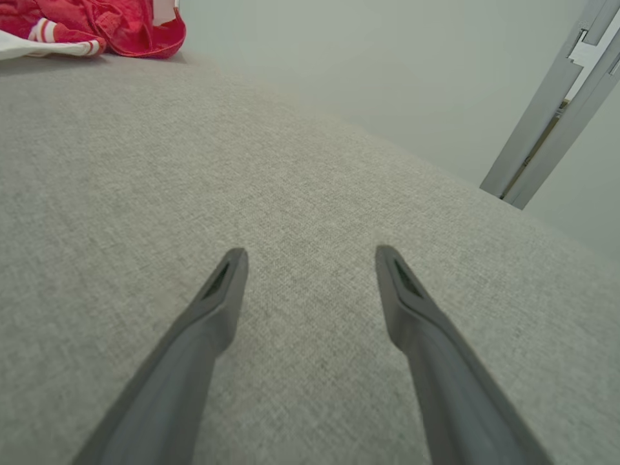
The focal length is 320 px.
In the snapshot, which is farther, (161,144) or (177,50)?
(177,50)

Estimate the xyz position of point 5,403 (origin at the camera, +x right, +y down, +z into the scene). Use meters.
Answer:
(-0.080, 0.045, 0.077)

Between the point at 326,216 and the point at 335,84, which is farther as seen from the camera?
the point at 335,84

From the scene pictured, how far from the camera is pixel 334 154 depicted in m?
0.234

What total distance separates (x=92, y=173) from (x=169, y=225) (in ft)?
0.188

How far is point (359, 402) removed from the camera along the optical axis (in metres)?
0.096

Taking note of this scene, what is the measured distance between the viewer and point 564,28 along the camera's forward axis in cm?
41.0

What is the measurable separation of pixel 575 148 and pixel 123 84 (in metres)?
0.564

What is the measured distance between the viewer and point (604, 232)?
0.462 metres

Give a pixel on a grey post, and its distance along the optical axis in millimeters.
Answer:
[571,97], 436 millimeters

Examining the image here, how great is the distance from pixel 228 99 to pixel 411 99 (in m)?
0.408

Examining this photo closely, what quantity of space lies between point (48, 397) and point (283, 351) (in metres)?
0.066

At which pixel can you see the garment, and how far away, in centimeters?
(80, 26), 29.6 centimeters

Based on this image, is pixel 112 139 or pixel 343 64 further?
pixel 343 64

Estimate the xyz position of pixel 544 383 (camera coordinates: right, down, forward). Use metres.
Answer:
(0.085, 0.055, 0.116)

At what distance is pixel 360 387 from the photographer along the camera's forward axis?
3.92 inches

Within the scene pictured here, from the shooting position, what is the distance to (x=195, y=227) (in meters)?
0.139

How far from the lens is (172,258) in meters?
0.123

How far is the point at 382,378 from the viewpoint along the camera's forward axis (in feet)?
0.340
